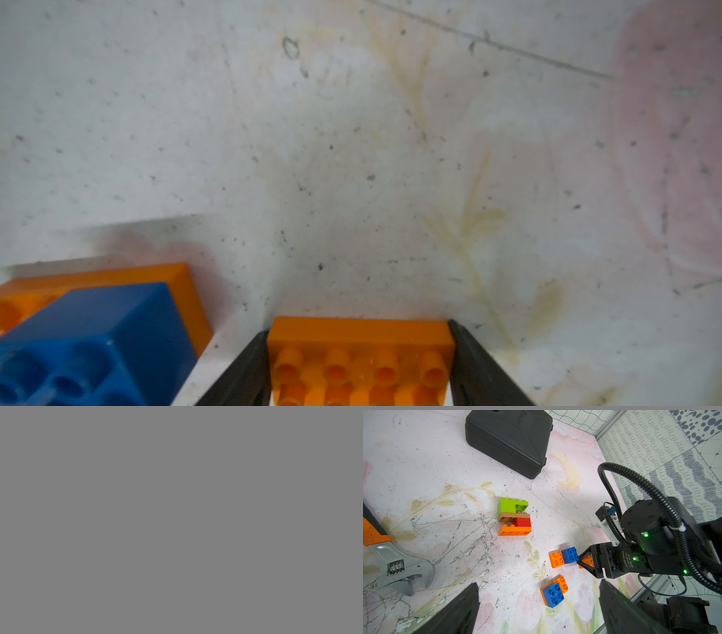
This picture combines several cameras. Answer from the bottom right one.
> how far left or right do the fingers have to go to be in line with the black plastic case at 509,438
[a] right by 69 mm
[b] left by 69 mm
[b]
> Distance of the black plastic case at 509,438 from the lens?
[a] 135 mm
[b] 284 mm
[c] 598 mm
[b]
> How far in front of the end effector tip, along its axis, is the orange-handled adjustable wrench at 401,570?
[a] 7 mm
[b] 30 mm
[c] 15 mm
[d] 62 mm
[d]
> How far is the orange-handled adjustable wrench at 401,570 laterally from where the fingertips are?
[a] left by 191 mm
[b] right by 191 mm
[a]
